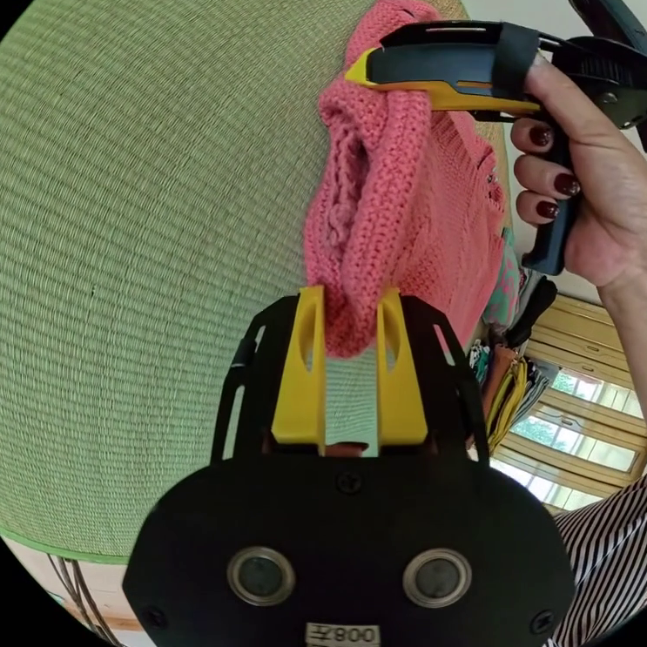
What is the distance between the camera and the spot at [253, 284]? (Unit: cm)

around 16.2 cm

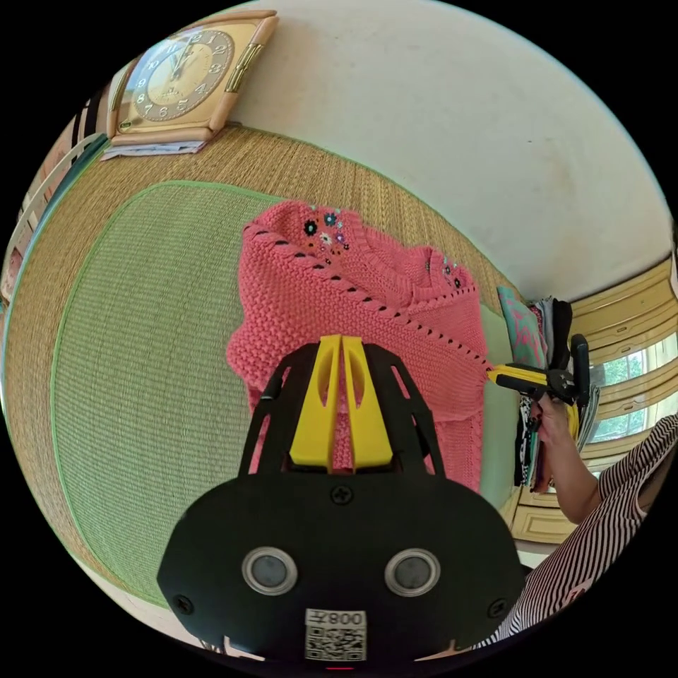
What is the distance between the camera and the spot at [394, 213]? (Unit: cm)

around 39.2 cm

